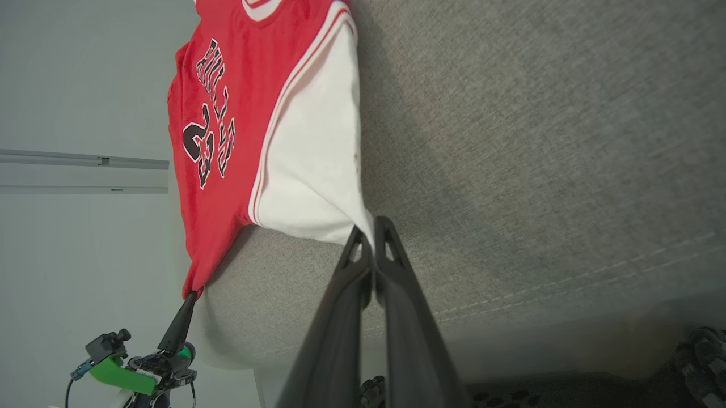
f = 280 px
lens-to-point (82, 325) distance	78.3 centimetres
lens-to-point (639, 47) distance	7.0 centimetres
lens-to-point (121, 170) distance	101.0 centimetres
